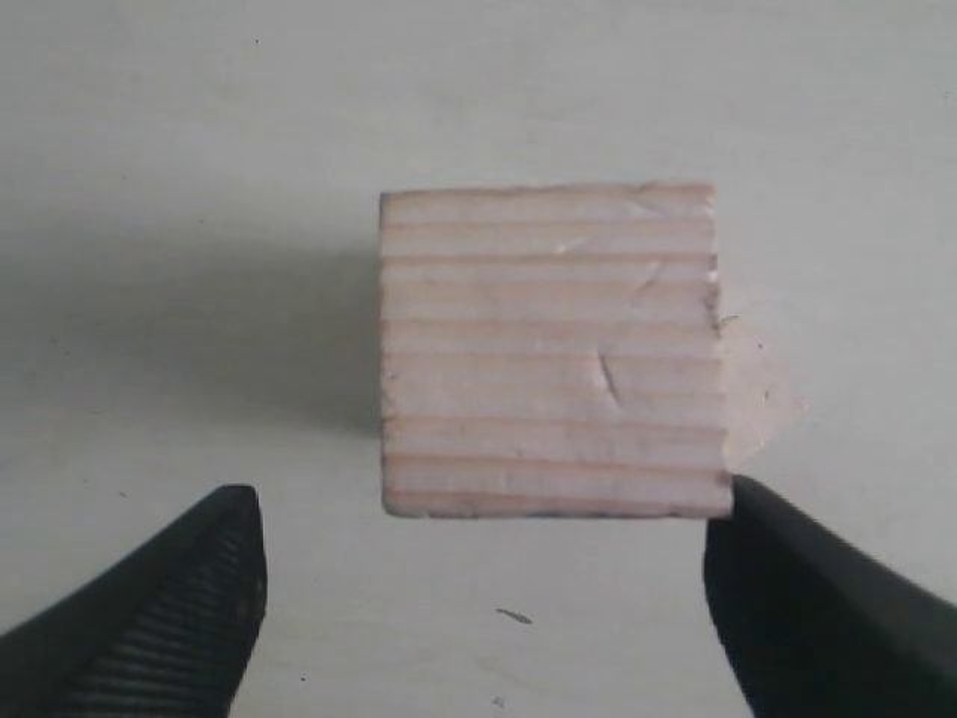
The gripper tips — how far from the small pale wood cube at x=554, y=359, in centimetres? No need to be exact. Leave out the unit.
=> 4
